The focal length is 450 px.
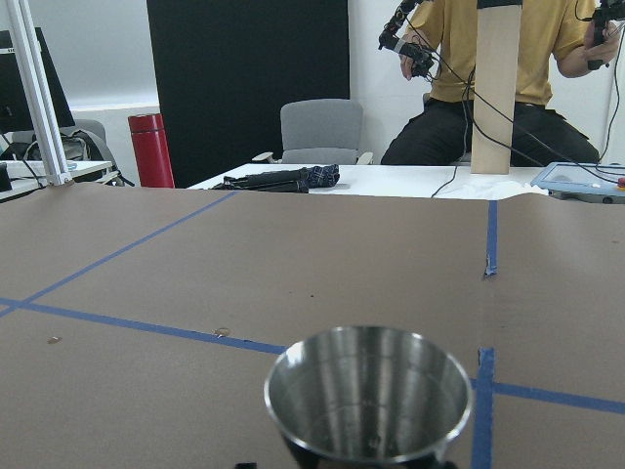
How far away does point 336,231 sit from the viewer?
552mm

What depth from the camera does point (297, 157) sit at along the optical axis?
236.1 cm

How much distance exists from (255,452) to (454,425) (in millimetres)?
165

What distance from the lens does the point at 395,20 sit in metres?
1.275

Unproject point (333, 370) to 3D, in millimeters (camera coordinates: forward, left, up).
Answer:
(130, -6, -38)

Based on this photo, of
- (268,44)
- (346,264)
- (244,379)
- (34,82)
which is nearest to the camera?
(244,379)

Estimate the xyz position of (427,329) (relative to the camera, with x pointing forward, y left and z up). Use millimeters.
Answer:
(338, -85, -69)

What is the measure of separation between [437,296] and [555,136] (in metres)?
1.167

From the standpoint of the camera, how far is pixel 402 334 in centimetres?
12.6

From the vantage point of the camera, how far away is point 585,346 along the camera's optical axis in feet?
1.005

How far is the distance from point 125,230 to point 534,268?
19.66 inches

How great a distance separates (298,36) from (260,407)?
239.2 cm

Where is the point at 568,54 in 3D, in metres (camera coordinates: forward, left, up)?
(1.422, -0.804, 0.575)

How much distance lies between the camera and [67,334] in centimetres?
36.6

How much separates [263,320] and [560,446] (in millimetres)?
218

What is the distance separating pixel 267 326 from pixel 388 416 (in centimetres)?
23.4

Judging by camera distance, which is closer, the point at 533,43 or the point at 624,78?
the point at 533,43

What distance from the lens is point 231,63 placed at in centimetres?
251.8

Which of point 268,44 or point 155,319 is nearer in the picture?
point 155,319

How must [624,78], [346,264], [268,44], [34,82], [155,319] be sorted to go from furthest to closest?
[268,44], [624,78], [34,82], [346,264], [155,319]

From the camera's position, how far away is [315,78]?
7.931 feet

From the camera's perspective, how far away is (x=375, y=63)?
94.01 inches

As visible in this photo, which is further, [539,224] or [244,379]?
[539,224]
